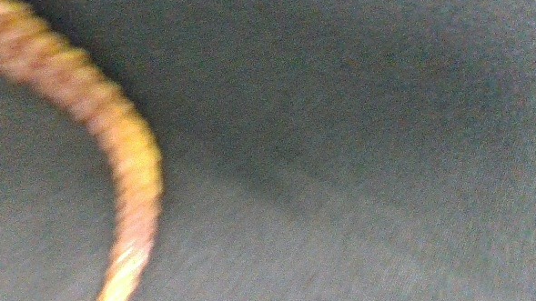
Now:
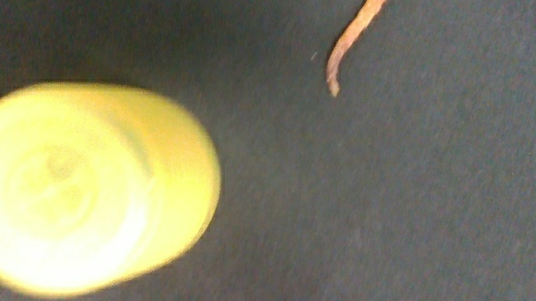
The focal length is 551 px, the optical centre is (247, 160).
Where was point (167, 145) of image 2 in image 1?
out of view
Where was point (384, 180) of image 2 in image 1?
out of view
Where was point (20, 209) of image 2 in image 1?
out of view
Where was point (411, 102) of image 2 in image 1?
out of view
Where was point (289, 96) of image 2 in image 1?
out of view
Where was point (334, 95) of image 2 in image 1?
out of view
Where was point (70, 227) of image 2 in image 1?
out of view
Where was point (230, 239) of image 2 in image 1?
out of view
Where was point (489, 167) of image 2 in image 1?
out of view
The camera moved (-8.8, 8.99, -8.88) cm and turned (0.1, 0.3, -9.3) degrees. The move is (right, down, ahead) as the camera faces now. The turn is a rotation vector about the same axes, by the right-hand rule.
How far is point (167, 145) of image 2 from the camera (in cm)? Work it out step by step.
Match in image 1: out of view, so can't triangulate
Depth by eye ~ 15.8 cm
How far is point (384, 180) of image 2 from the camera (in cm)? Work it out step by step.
Match in image 1: out of view, so can't triangulate
Depth by eye ~ 22.6 cm
